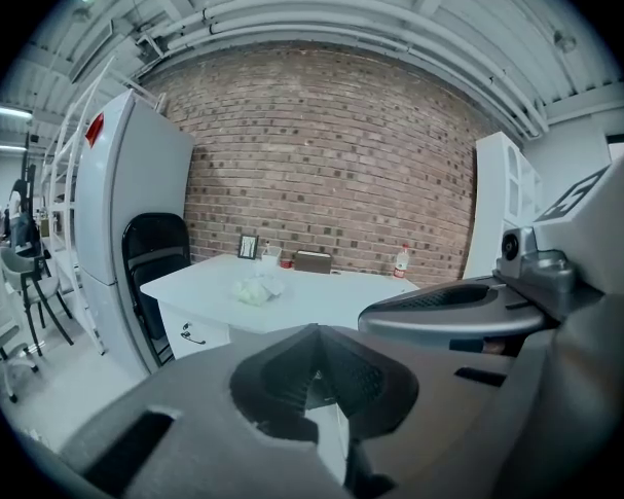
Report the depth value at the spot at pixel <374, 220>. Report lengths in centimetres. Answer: 91.9
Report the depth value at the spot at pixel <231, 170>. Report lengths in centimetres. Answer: 86.7
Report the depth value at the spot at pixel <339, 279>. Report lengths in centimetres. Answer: 79.5
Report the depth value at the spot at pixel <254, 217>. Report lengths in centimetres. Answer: 91.8
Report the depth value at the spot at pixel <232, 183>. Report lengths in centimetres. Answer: 88.2
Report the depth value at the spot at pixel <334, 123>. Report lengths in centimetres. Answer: 81.7
